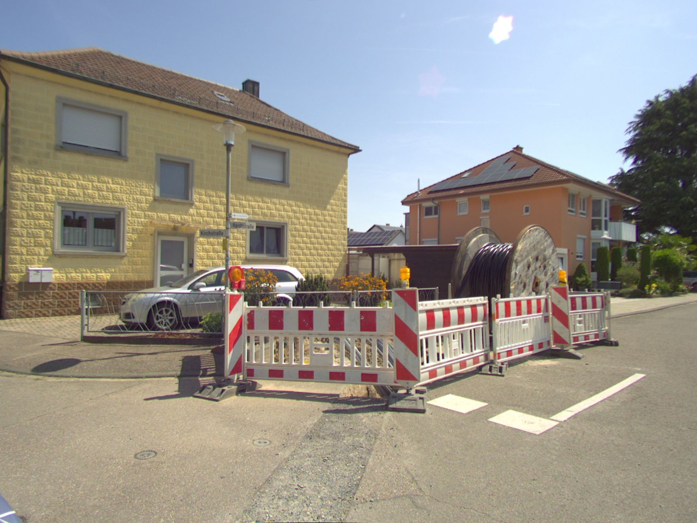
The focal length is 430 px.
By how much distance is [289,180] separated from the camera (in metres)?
17.2

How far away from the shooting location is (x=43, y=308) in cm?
1132

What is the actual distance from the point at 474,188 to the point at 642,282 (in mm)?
11527

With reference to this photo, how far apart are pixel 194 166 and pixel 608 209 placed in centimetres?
2908

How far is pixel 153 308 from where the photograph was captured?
971 centimetres

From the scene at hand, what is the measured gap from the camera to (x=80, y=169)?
471 inches

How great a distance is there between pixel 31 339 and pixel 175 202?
258 inches

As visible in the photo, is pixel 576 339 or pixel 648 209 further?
pixel 648 209

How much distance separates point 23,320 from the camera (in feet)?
35.7

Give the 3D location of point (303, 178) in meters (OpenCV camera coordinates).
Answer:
(-1.84, -3.28, 17.67)

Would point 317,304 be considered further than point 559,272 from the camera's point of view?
No

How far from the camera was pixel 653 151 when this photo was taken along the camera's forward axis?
147 feet

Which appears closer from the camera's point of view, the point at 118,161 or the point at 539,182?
the point at 118,161

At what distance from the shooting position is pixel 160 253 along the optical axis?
45.7ft

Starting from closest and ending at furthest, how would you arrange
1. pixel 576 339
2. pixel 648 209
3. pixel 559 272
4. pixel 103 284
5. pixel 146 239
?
1. pixel 576 339
2. pixel 559 272
3. pixel 103 284
4. pixel 146 239
5. pixel 648 209

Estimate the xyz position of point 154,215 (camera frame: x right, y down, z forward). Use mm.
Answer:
(-6207, -1424, 13480)

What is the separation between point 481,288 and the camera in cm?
964

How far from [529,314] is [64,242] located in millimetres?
12148

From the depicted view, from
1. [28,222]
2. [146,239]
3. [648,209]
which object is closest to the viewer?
[28,222]

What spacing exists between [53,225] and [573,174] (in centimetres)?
3189

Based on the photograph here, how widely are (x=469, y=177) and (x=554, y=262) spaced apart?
85.8 ft

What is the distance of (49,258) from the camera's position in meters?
11.5

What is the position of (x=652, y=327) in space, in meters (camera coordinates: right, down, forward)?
(8.35, 1.76, 12.70)
